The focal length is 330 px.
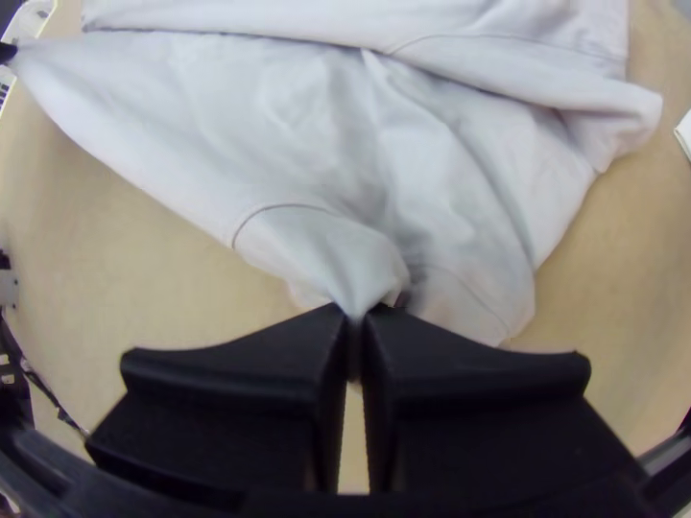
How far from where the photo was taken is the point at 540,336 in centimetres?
18.8

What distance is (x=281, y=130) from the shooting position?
0.18 metres

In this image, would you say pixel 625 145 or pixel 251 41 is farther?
pixel 251 41

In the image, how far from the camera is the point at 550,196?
0.532 feet

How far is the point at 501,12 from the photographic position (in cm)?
15.2

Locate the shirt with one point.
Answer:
(300, 143)

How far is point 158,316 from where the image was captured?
23.0cm

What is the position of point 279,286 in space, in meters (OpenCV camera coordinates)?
(-0.043, 0.018, 0.213)

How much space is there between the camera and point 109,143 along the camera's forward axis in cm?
16.5

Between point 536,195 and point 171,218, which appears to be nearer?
point 536,195

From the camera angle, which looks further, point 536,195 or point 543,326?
point 543,326

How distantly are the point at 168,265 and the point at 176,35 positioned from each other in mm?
199

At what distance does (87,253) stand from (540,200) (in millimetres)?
368

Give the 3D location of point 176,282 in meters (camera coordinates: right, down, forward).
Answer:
(-0.128, 0.021, 0.226)

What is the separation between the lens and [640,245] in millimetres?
173

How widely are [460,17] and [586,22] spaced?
0.358ft

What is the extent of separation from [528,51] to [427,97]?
0.08 m

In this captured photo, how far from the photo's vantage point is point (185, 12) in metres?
0.20
